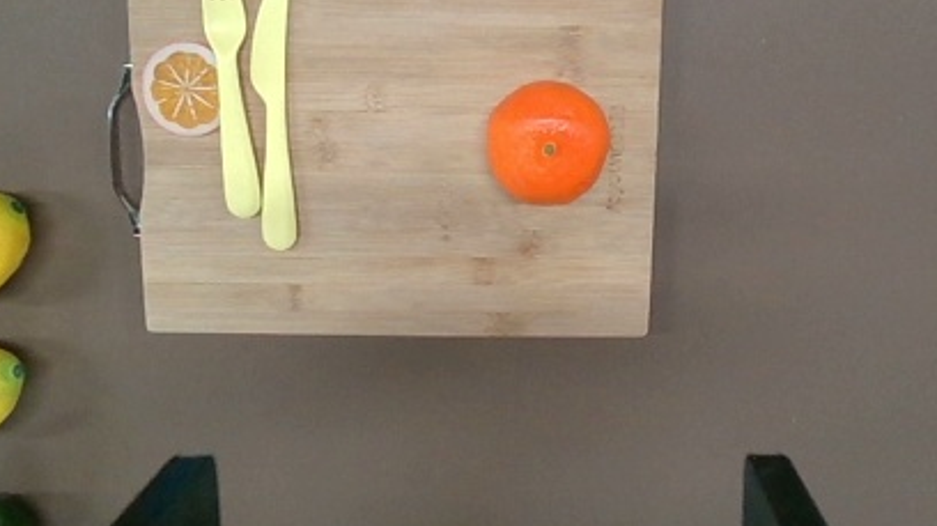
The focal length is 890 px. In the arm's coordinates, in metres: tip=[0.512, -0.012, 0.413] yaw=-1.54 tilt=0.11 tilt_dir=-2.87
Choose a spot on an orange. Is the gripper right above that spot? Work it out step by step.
Orange: pixel (545, 129)
Where the gripper would land: (506, 128)
Gap right in the image ≈ 0.022 m
Gap up in the image ≈ 0.000 m
Image right, in the arm's axes = (cos(yaw), sin(yaw)) = (cos(-1.54), sin(-1.54)) = (0.031, -1.000)
Image up, in the arm's axes = (-sin(yaw), cos(yaw)) = (1.000, 0.031)
Move = gap right × image right + gap up × image up = 0.022 × (0.031, -1.000) + 0.000 × (1.000, 0.031) = (0.001, -0.022) m
Target = tip + move = (0.512, -0.012) + (0.001, -0.022) = (0.513, -0.034) m
Length of the move = √(0.001² + (-0.022)²) = 0.022 m
Lined up (within 0.02 m)? 0.022 ≥ 0.02, so no
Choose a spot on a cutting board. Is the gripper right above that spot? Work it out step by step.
Cutting board: pixel (403, 53)
Where the gripper would land: (506, 128)
Gap right in the image ≈ -0.064 m
Gap up in the image ≈ 0.039 m
Image right, in the arm's axes = (cos(yaw), sin(yaw)) = (cos(-1.54), sin(-1.54)) = (0.031, -1.000)
Image up, in the arm's axes = (-sin(yaw), cos(yaw)) = (1.000, 0.031)
Move = gap right × image right + gap up × image up = -0.064 × (0.031, -1.000) + 0.039 × (1.000, 0.031) = (0.037, 0.065) m
Target = tip + move = (0.512, -0.012) + (0.037, 0.065) = (0.549, 0.053) m
Length of the move = √(0.037² + 0.065²) = 0.075 m
Lined up (within 0.02 m)? 0.075 ≥ 0.02, so no
